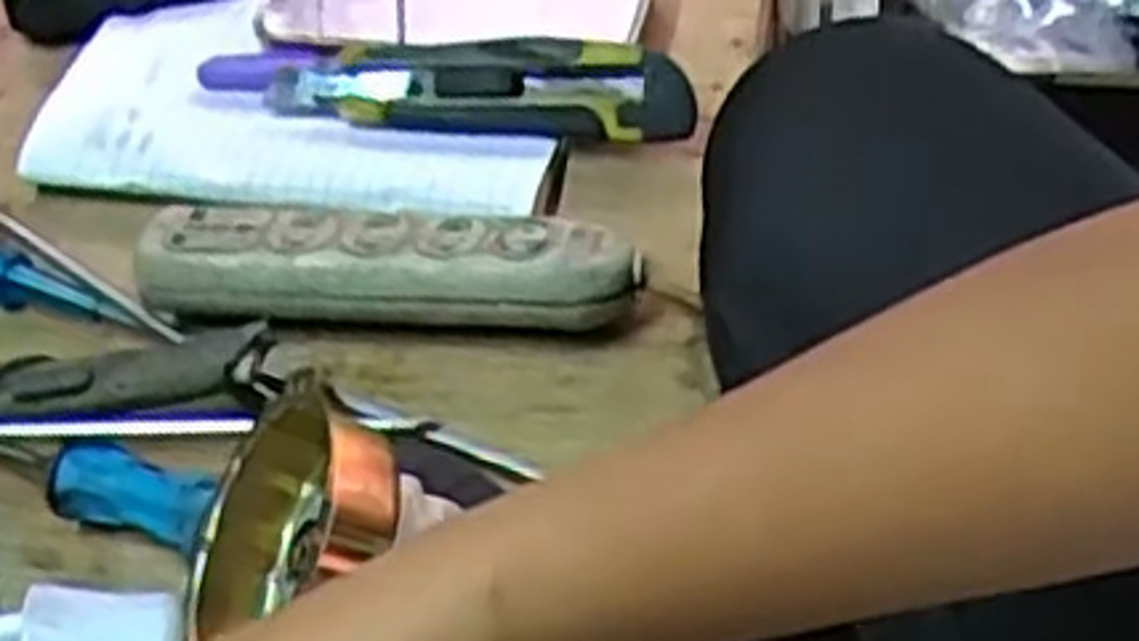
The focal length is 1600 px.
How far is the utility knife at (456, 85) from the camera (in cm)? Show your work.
Opposite edges: (272, 82), (700, 110)
Actual size parallel to the image plane ≈ 16.8 cm
Size in pixels = √((700 − 272)² + (110 − 82)²) = 429 px
Distance from the camera = focal length × actual size / size in pixels = 1600 × 16.8 / 429 = 62.7 cm
